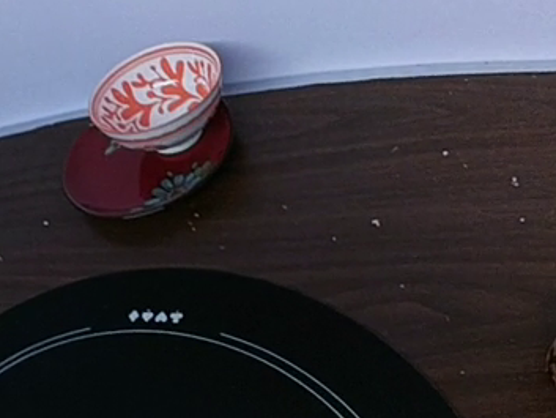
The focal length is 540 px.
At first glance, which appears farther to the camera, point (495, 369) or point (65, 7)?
point (65, 7)

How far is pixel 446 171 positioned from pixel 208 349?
219mm

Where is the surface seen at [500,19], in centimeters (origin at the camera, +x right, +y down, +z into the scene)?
(20.4, -17.7, 44.6)

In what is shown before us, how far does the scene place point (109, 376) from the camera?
335mm

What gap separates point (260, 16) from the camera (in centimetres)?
46.6

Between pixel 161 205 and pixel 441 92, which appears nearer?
pixel 161 205

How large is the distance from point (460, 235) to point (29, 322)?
1.069 feet

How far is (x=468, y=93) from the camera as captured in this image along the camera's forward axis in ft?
1.458

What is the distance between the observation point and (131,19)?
1.546 ft

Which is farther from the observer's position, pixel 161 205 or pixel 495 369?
pixel 161 205

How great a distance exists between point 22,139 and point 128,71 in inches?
6.69

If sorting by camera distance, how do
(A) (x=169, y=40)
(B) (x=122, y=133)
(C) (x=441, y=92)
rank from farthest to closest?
(A) (x=169, y=40)
(C) (x=441, y=92)
(B) (x=122, y=133)

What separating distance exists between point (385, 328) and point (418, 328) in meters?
0.021

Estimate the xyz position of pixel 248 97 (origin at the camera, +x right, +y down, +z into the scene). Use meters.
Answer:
(-0.027, -0.104, 0.491)

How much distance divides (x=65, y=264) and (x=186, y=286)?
0.115m

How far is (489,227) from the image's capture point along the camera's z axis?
14.03 inches

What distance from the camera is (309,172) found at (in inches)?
16.41

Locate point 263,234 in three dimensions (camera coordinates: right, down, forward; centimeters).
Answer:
(-1.0, 1.8, 38.8)

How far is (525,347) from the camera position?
297 millimetres

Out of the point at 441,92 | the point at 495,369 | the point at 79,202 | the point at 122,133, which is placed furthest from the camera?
the point at 441,92

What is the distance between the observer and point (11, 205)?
46.6cm

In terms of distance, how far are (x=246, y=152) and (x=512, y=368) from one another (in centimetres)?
26.7

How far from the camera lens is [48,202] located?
0.457m
